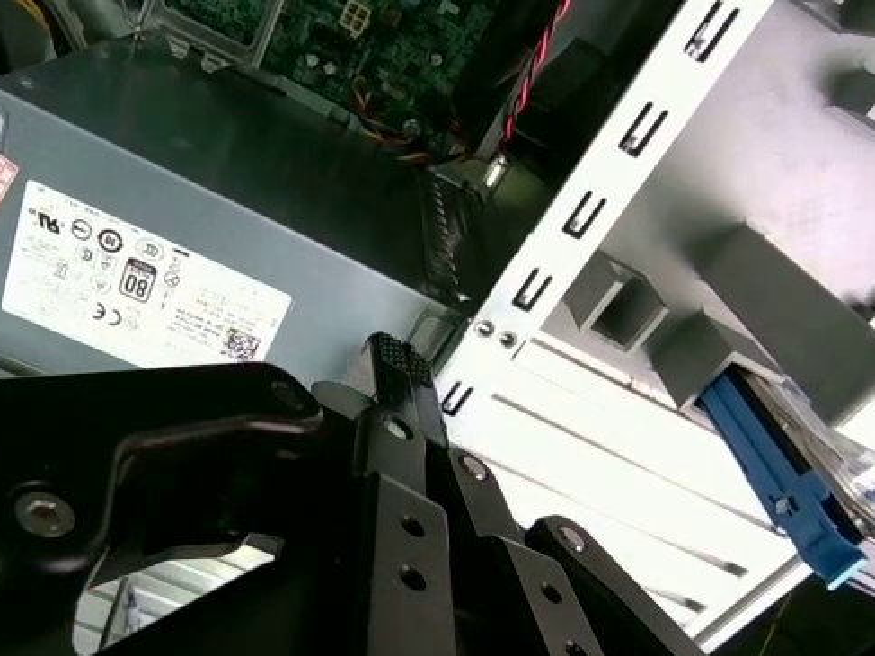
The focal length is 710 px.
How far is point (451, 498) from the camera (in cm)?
11.9
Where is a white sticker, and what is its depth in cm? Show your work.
Location: (97, 279)
Endpoints: (15, 244), (266, 351)
Apparent size = √((266 − 15)² + (351 − 244)²) = 273 px
Real size ≈ 7.6 cm
Distance = focal length × real size ÷ apparent size = 710 × 7.6 ÷ 273 = 19.8 cm
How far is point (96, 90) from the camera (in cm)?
20.5
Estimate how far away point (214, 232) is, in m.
0.19
